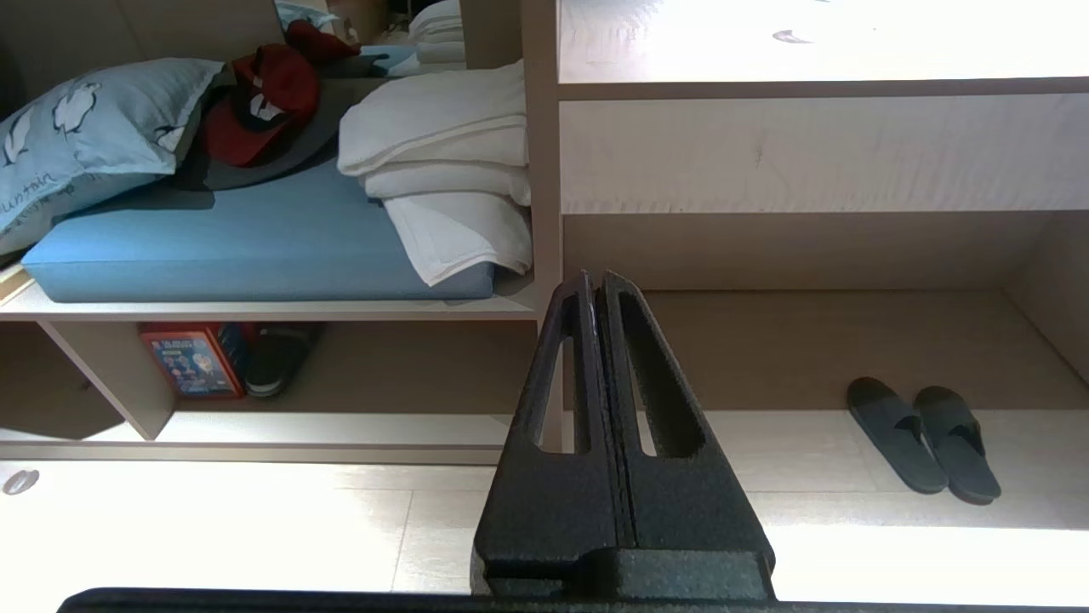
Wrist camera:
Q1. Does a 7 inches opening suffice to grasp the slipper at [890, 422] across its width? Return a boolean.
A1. true

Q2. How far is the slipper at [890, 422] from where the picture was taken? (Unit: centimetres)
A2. 111.3 centimetres

